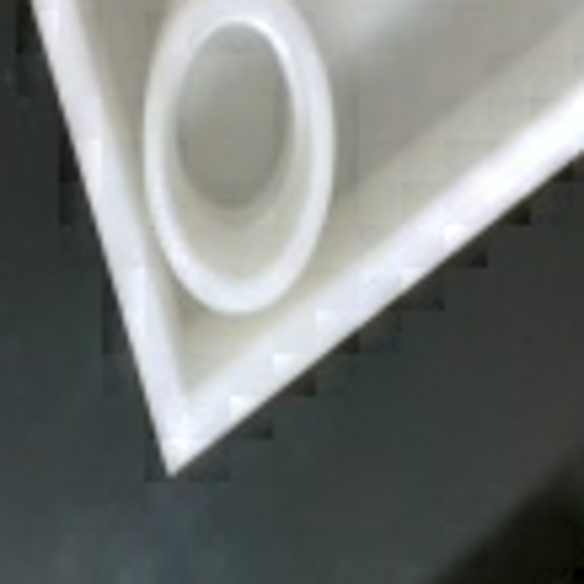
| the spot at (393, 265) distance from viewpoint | 149 millimeters |
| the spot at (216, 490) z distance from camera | 183 millimeters |
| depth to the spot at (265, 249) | 151 millimeters |
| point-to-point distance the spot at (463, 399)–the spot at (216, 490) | 55 millimeters |
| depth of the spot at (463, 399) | 187 millimeters |
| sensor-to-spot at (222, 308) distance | 145 millimeters |
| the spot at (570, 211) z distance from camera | 185 millimeters |
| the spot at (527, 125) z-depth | 150 millimeters |
